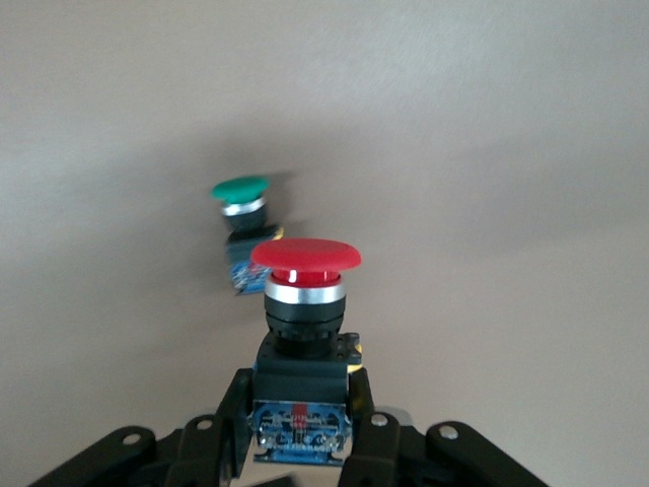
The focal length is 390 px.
Operator: Say which is more distant from the camera: the green-capped button at (241, 190) or the red button at (305, 263).
A. the red button B. the green-capped button
Robot: B.
Operator: Estimate, in the real 3D scene, the distance from the green-capped button at (241, 190) to the red button at (305, 263).
A. 2 inches B. 6 inches C. 3 inches
Robot: B.
